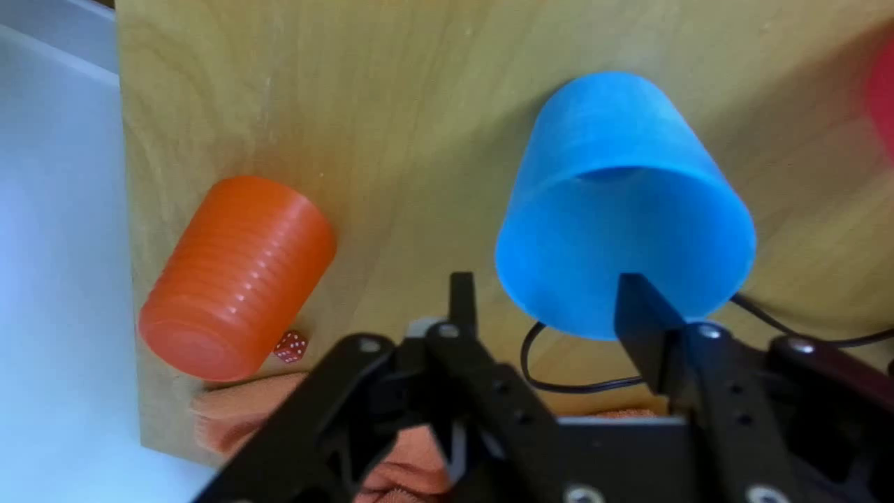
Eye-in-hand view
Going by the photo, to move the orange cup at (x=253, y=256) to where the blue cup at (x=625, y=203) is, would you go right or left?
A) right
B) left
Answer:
A
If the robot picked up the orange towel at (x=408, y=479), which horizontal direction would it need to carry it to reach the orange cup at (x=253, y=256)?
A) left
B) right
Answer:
A
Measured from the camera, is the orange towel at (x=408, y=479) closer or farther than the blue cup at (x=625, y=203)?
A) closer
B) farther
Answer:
B
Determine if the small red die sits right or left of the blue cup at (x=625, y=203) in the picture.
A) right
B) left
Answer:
B
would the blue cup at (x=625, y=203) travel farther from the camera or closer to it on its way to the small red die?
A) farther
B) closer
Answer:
A
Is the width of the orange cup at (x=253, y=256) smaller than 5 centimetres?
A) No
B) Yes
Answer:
A
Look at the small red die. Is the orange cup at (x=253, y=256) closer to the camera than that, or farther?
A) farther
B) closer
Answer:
B
